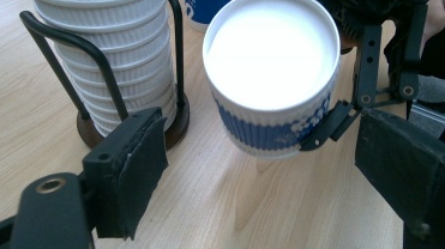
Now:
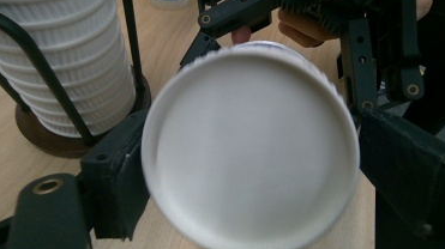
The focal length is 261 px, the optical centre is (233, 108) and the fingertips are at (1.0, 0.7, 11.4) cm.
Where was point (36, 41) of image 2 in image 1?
[109, 62]
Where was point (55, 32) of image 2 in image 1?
[123, 55]
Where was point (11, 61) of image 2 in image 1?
[86, 77]
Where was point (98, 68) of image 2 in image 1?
[151, 85]
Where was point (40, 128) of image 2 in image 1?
[95, 134]
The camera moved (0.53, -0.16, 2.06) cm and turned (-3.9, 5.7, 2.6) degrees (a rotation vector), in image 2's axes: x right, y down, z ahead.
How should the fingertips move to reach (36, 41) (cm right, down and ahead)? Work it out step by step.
Match in image 1: (109, 62)
Lens distortion: small
With the camera's turn undone = (109, 62) rotated by (3.9, -5.7, -2.6) degrees = (71, 47)
Shift in x = 71 - 36 = 35 px
Pixels from centre = 71 - 233 = -162 px
Depth = (focal length × move right - pixels from centre × move ahead) / shift = (261 × 0.53 - (-162) × 2.06) / 35 = (138.33 - (-333.72)) / 35 = 472.05 / 35 = 13.5 cm
Right of the camera = (x - centre x) × depth / focal length = (36 - 233) × 13.5 / 261 = -10.2 cm
Down from the camera = (y - centre y) × depth / focal length = (41 - 108) × 13.5 / 261 = -3.5 cm
Offset = (right, down, depth) - fingertips = (-10.2, -3.5, 13.5) - (1.0, 0.7, 11.4) = (-11.2, -4.2, 2.1) cm
If I closed now, would that point be between the fingertips? no
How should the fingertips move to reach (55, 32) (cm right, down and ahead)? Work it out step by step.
Match in image 1: (123, 55)
Lens distortion: small
With the camera's turn undone = (123, 55) rotated by (3.9, -5.7, -2.6) degrees = (86, 39)
Shift in x = 86 - 55 = 31 px
Pixels from centre = 86 - 233 = -147 px
Depth = (focal length × move right - pixels from centre × move ahead) / shift = (261 × 0.53 - (-147) × 2.06) / 31 = (138.33 - (-302.82)) / 31 = 441.15 / 31 = 14.2 cm
Right of the camera = (x - centre x) × depth / focal length = (55 - 233) × 14.2 / 261 = -9.7 cm
Down from the camera = (y - centre y) × depth / focal length = (32 - 108) × 14.2 / 261 = -4.1 cm
Offset = (right, down, depth) - fingertips = (-9.7, -4.1, 14.2) - (1.0, 0.7, 11.4) = (-10.7, -4.8, 2.8) cm
If I closed now, would that point be between the fingertips? no
